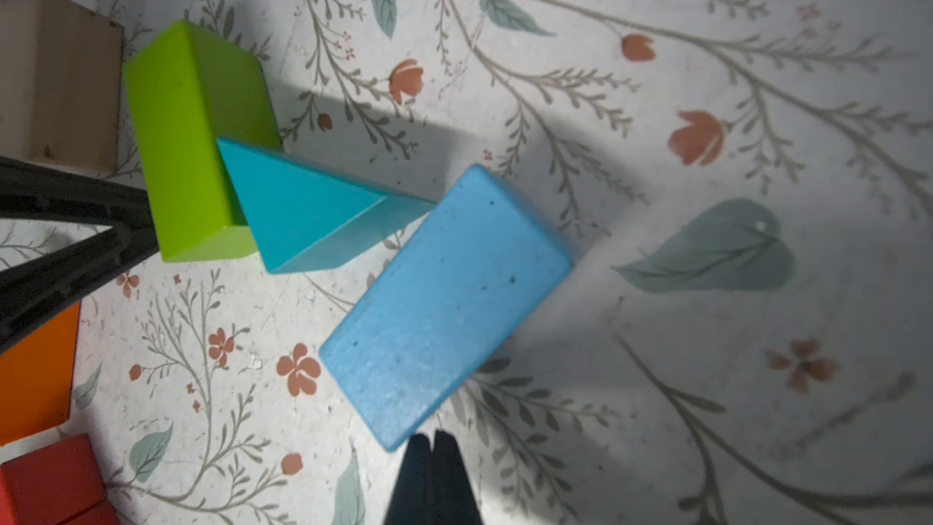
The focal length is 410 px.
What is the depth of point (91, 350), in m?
0.18
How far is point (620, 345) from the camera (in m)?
0.10
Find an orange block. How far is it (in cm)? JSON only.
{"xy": [11, 402], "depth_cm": 16.2}
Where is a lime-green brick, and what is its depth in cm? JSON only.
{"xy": [196, 86], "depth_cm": 11.3}
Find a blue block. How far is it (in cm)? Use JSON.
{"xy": [484, 261], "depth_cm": 8.4}
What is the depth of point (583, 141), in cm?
10.3
